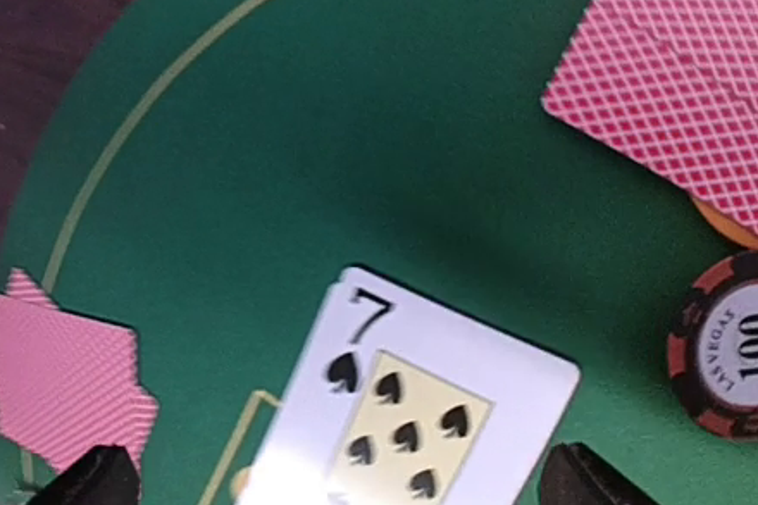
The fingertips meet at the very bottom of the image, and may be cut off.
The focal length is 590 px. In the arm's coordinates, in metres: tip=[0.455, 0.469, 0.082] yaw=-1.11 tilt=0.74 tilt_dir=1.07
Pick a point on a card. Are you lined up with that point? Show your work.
Card: at (410, 431)
Where the gripper would land if it went straight down: (428, 422)
Offset right in the picture ≈ -0.005 m
Offset up in the picture ≈ -0.002 m
Picture right, in the arm's axes = (cos(yaw), sin(yaw)) = (cos(-1.11), sin(-1.11)) = (0.445, -0.896)
Picture up, in the arm's axes = (-sin(yaw), cos(yaw)) = (0.896, 0.445)
Move = offset right × picture right + offset up × picture up = -0.005 × (0.445, -0.896) + (-0.002) × (0.896, 0.445) = (-0.004, 0.004) m
Target = tip + move = (0.455, 0.469) + (-0.004, 0.004) = (0.451, 0.473) m
Distance to move = √((-0.004)² + 0.004²) = 0.006 m
Lined up (within 0.02 m)? 0.006 < 0.02, so yes
